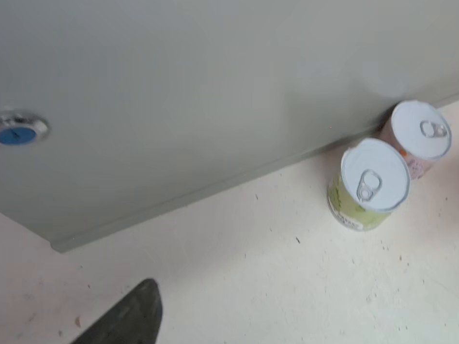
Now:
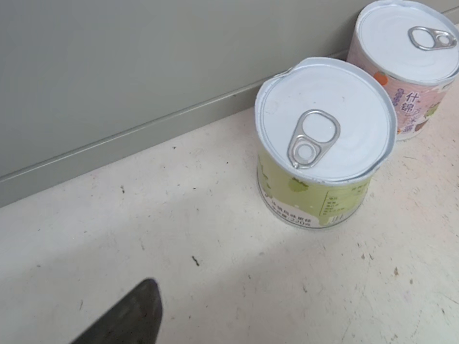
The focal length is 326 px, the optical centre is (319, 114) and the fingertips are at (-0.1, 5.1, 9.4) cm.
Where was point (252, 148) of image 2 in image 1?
[323, 180]
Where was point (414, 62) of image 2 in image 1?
[421, 144]
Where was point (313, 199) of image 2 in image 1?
[364, 216]
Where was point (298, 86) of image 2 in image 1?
[361, 155]
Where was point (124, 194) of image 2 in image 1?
[257, 199]
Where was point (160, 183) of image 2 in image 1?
[275, 195]
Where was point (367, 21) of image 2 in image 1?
[397, 115]
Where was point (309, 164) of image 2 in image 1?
[366, 200]
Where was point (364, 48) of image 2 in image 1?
[394, 133]
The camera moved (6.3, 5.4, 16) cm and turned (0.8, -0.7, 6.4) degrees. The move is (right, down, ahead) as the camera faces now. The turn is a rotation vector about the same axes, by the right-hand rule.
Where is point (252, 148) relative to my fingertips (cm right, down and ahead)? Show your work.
In image 1: (323, 180)
Lens distortion: small
Corrected for the turn = (323, 180) rotated by (-0.8, 0.7, -6.4) degrees = (335, 184)
Shift in x = 335 - 252 = 83 px
Pixels from centre = 335 - 319 = 16 px
Depth = (focal length * move right - pixels from centre * move ahead) / shift = (326 * 6.3 - 16 * 16) / 83 = (2053.8 - 256) / 83 = 1797.8 / 83 = 21.7 cm
Right of the camera ~ -4.4 cm
Down from the camera ~ 2.1 cm
From the fingertips = (right, down, depth) - fingertips = (-4.4, 2.1, 21.7) - (-0.1, 5.1, 9.4) = (-4.3, -3.0, 12.3) cm
Between the fingers? no
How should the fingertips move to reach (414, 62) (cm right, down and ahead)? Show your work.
In image 1: (421, 144)
Lens distortion: small, but non-square pixels can throw off triangulation
Depth by eye ~ 20.3 cm
Right of the camera ~ 5.9 cm
Down from the camera ~ -3.0 cm
From the fingertips = (right, down, depth) - fingertips = (5.9, -3.0, 20.3) - (-0.1, 5.1, 9.4) = (6.0, -8.1, 10.9) cm
Between the fingers? no
